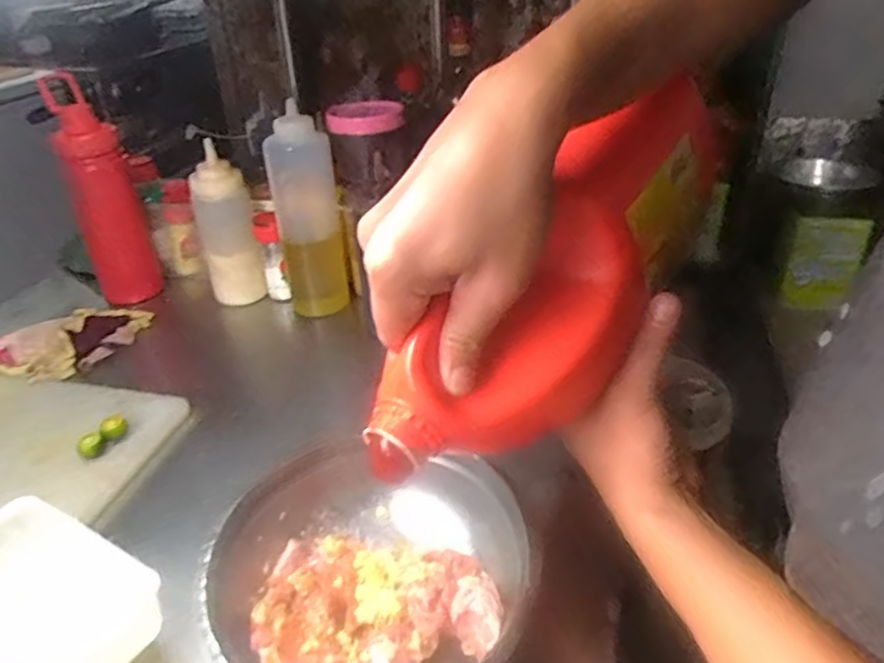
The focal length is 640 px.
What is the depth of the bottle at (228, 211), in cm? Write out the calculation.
Endpoints: (208, 137), (243, 306)
Physical size ≈ 21.1 cm
Apparent size = √((243 − 208)² + (306 − 137)²) = 173 px
Distance from the camera = focal length × physical size ÷ apparent size = 640 × 21.1 ÷ 173 = 78.1 cm
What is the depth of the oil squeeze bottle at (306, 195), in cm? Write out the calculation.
Endpoints: (287, 98), (331, 315)
Physical size ≈ 25.9 cm
Apparent size = √((331 − 287)² + (315 − 98)²) = 221 px
Distance from the camera = focal length × physical size ÷ apparent size = 640 × 25.9 ÷ 221 = 75.0 cm
